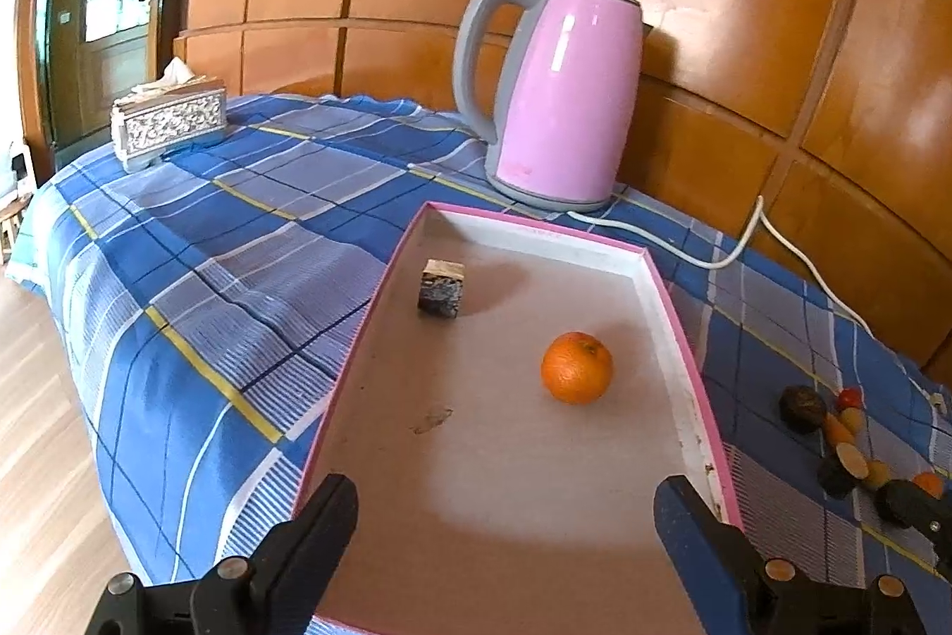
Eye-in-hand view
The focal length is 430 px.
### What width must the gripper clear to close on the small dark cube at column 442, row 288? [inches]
Around 1.0 in.

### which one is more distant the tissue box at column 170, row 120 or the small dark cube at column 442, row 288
The tissue box.

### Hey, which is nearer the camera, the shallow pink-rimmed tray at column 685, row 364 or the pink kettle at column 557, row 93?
The shallow pink-rimmed tray.

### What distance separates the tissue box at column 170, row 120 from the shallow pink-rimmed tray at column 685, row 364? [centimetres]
Around 64.6 cm.

